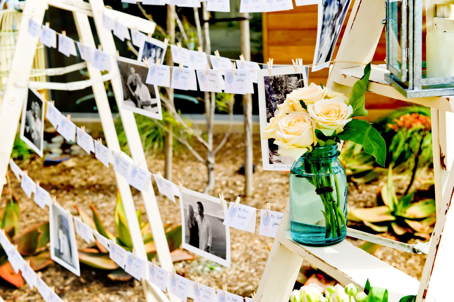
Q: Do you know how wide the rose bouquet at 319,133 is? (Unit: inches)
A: It measures about 7.8 in.
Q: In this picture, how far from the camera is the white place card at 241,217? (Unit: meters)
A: The depth is 1.369 m.
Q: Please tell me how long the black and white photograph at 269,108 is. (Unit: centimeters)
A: Estimated 19.8 cm.
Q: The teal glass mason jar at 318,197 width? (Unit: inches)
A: Just about 3.8 in.
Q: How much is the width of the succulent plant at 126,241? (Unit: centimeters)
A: I'd put it at 39.1 cm.
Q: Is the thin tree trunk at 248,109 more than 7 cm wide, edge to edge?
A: nope
